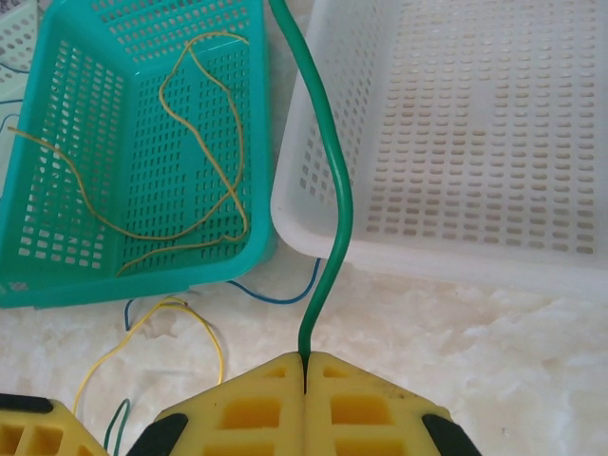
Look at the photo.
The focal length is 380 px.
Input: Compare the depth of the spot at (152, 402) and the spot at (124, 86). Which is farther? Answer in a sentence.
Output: It's the spot at (124, 86).
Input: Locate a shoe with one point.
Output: This photo doesn't show any shoe.
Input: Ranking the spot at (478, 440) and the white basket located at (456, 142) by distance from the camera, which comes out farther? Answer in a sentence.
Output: The white basket located at (456, 142) is further.
